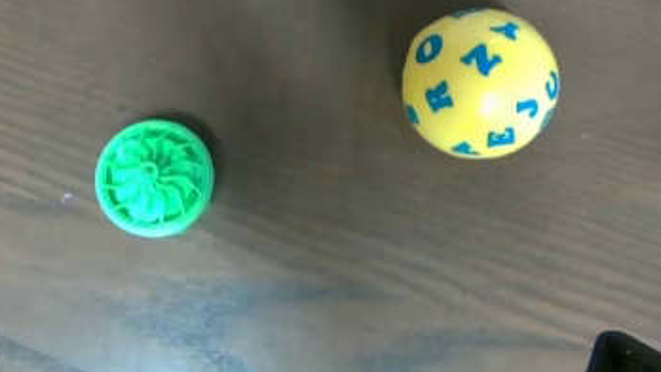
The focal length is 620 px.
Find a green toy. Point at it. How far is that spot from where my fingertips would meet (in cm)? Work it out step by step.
Where the fingertips would meet: pixel (276, 366), depth: about 9.5 cm
Green toy: pixel (156, 166), depth: about 26.8 cm
Ahead = object depth - fingertip depth = 26.8 - 9.5 = 17.3 cm
Right of the fingertips: about -5.4 cm
Down from the fingertips: about -2.6 cm
Straight-line distance = sqrt(ahead^2 + right^2 + down^2) = sqrt(17.3^2 + (-5.4)^2 + (-2.6)^2) = 18.3 cm
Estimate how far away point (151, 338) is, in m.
0.281
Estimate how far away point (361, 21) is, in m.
0.312
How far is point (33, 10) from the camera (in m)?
0.309
